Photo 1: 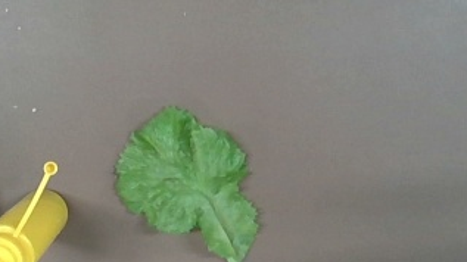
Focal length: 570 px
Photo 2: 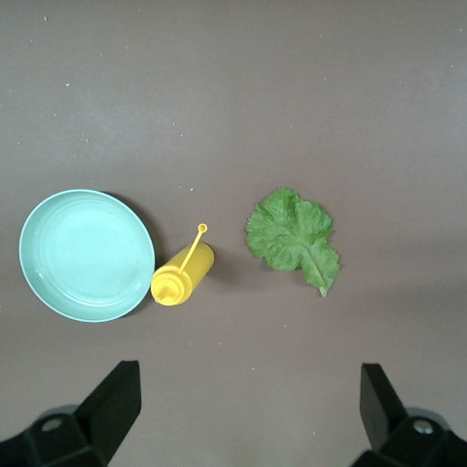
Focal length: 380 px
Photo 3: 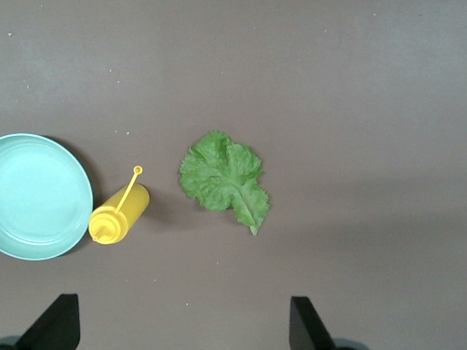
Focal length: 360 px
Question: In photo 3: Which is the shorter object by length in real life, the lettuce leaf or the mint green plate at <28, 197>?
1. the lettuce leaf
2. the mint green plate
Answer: 1.

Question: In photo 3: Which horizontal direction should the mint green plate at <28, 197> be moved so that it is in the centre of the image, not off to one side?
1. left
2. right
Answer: 2.

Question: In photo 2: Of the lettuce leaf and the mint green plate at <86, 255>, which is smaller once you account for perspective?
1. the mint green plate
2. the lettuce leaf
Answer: 2.

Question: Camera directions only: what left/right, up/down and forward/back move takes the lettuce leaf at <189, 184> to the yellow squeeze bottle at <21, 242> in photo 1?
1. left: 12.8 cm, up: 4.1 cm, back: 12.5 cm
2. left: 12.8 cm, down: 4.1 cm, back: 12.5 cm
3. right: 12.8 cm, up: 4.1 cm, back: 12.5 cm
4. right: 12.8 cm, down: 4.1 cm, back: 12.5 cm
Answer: 2.

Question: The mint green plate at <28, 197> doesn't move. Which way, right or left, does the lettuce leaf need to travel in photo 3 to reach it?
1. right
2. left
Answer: 2.

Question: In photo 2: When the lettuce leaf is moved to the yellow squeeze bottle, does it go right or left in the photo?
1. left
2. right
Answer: 1.

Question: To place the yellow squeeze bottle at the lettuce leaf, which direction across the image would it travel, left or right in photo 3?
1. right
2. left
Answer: 1.

